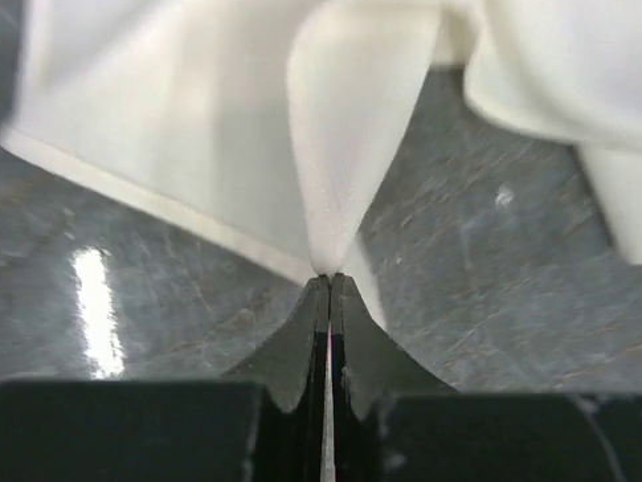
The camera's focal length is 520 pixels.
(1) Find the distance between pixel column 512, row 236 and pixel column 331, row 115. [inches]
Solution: roughly 4.4 inches
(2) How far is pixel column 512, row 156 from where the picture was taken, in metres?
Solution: It's about 0.259 metres away.
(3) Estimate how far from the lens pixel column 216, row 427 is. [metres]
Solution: 0.033 metres from the camera.
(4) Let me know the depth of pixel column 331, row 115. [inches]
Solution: Somewhere near 9.3 inches.
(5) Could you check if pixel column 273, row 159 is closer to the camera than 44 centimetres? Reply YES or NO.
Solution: YES
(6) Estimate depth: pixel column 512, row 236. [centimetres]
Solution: 26.1 centimetres from the camera.
